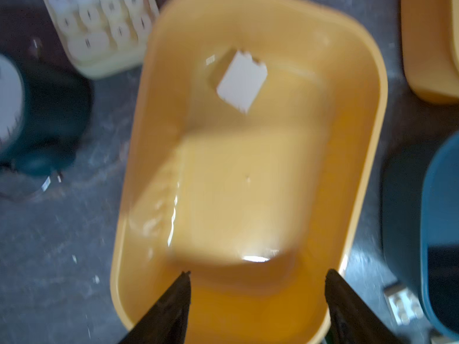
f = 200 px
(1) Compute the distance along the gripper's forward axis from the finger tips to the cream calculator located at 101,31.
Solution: Approximately 124 mm
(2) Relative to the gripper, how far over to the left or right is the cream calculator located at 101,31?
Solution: Left 125 mm
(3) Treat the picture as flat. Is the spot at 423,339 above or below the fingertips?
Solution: Below
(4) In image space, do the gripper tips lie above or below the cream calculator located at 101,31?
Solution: Below
